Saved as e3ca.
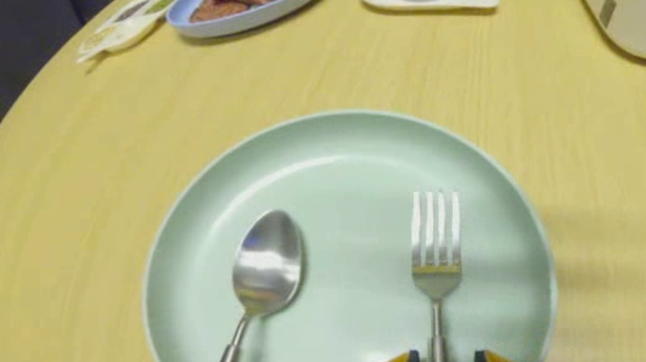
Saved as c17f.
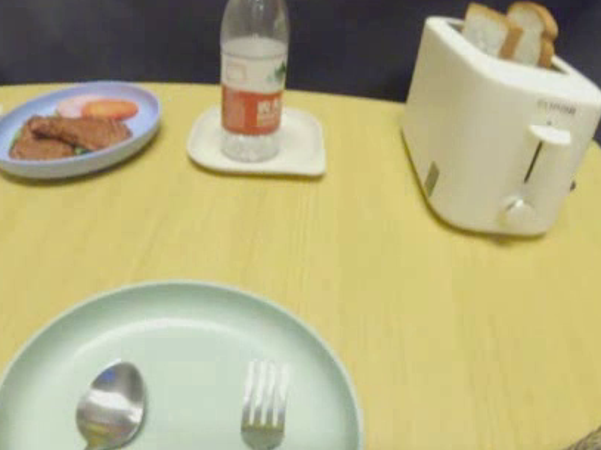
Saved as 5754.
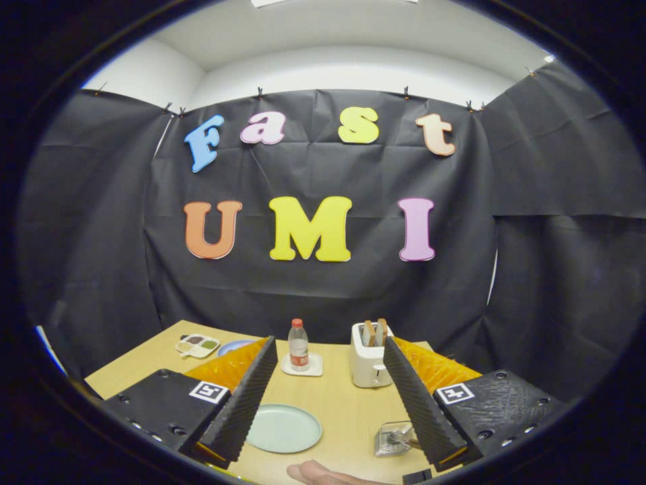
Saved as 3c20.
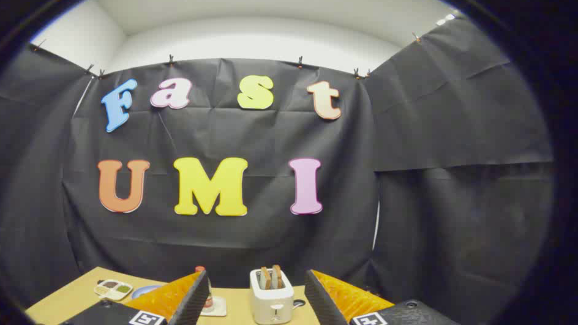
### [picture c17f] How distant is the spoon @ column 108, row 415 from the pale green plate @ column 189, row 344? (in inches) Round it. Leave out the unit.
3

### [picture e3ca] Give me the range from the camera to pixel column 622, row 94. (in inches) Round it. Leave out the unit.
9

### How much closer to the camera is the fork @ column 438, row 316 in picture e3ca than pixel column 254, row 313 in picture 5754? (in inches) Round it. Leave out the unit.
29

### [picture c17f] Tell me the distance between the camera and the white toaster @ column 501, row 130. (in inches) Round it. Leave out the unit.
13

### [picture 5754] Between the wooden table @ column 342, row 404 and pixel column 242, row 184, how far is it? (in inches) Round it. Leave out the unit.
40

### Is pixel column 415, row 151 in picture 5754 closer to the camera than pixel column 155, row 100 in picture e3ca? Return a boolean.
False

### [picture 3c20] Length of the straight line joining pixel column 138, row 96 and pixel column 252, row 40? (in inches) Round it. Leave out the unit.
33

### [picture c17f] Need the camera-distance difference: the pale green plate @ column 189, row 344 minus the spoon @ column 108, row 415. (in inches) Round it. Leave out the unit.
2

